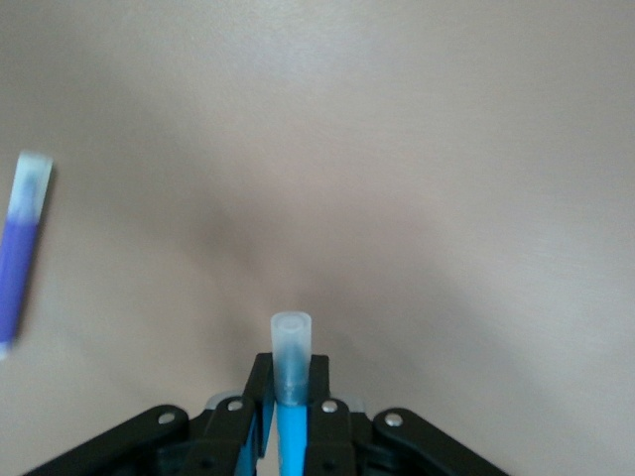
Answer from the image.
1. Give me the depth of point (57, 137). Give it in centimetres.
around 21.6 cm
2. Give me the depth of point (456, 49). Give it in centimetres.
around 19.2 cm
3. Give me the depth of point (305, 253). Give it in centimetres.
around 22.4 cm
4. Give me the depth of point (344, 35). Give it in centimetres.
around 19.4 cm
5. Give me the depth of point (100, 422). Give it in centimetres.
around 26.4 cm
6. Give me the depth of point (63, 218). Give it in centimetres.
around 22.8 cm
